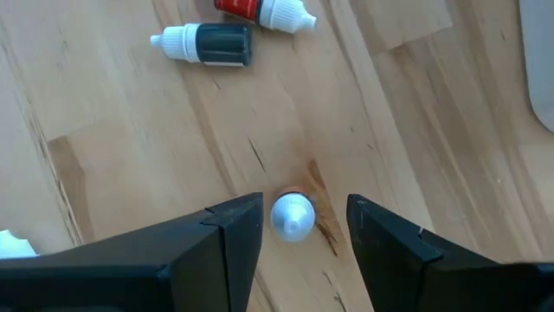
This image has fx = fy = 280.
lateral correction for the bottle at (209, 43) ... left
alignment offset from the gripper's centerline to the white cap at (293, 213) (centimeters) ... left by 0.6, down by 0.8
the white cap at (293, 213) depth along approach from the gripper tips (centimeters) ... 0.6
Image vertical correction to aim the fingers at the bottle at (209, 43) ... up
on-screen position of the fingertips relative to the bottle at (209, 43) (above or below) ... below
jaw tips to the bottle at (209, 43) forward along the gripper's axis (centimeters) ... 3.7
